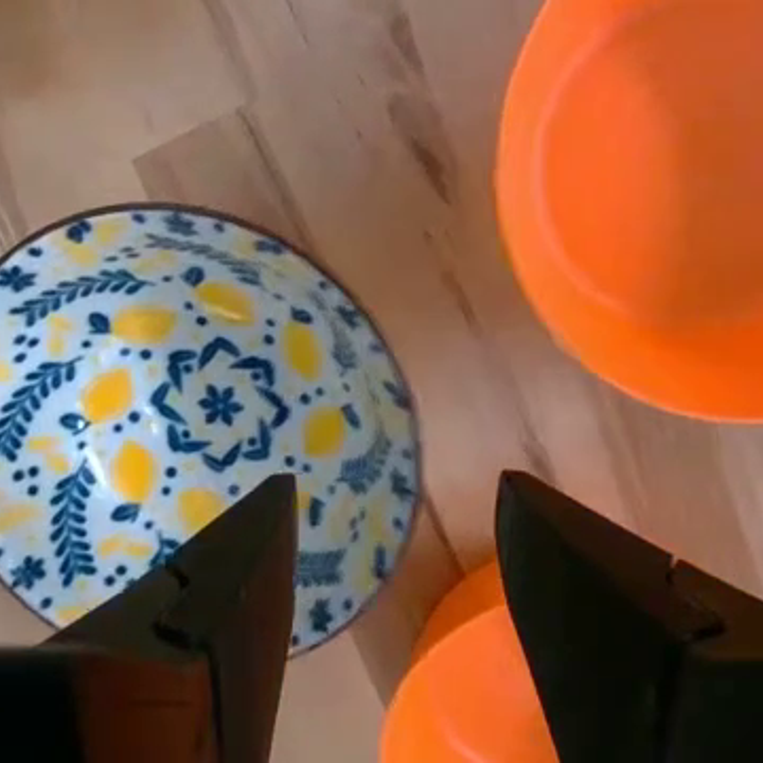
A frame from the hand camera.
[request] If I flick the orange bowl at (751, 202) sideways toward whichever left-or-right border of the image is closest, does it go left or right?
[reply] right
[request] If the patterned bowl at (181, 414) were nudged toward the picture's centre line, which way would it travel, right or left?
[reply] right
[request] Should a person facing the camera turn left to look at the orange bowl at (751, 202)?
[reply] yes
